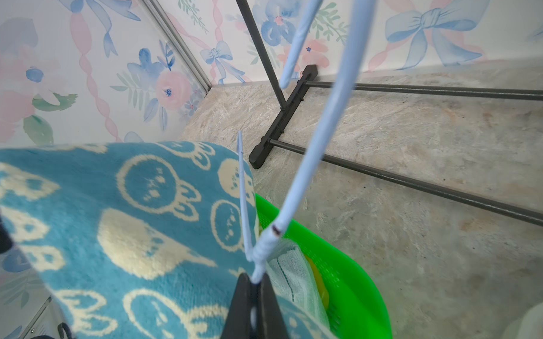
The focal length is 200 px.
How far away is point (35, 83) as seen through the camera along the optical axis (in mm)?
427

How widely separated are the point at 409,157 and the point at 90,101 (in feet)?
2.50

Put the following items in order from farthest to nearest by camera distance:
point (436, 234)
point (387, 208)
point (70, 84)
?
point (70, 84) → point (387, 208) → point (436, 234)

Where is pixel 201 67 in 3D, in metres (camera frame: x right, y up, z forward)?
(-0.270, 0.364, 0.750)

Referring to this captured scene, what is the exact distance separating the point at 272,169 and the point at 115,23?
0.59 metres

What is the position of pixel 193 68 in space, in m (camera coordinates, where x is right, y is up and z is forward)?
(-0.298, 0.355, 0.738)

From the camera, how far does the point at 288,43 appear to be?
1.775 feet

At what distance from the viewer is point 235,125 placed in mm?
588

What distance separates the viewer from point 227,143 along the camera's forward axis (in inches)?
21.98

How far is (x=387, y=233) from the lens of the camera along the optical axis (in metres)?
0.30

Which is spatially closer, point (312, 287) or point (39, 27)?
point (312, 287)

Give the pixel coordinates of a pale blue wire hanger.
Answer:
(318,141)

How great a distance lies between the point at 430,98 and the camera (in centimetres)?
39.7

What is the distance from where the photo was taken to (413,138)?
1.208 ft

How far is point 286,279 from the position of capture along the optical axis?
226 millimetres

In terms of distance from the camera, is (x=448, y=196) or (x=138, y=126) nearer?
(x=448, y=196)

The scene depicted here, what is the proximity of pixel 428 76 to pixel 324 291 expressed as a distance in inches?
17.23

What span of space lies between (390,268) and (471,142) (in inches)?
8.95
